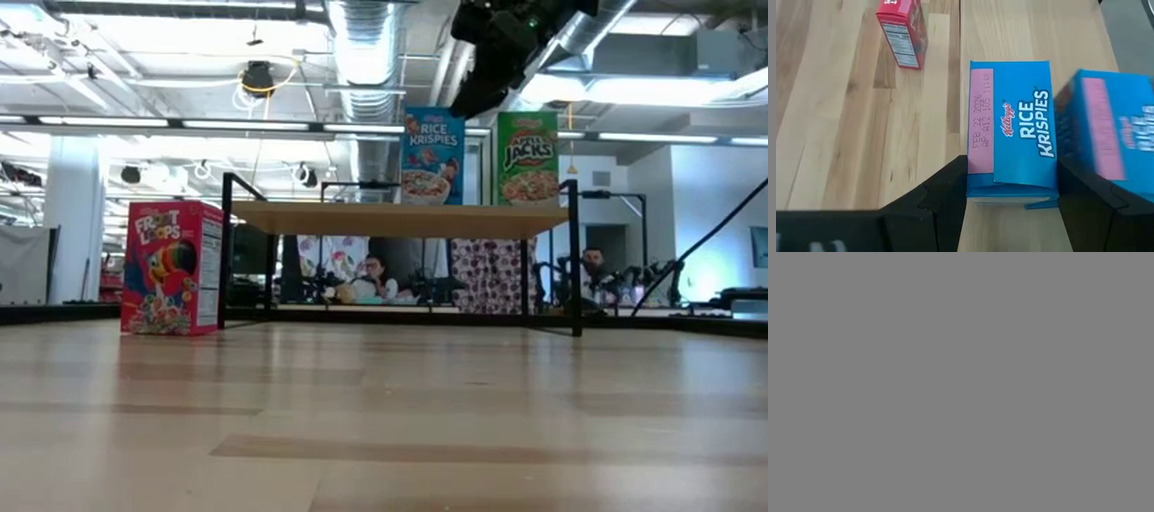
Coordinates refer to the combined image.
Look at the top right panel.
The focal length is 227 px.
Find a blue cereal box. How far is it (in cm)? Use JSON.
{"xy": [1012, 144], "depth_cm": 10.2}
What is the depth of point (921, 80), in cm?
41.4
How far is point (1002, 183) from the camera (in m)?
0.094
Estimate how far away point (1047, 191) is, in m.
0.096
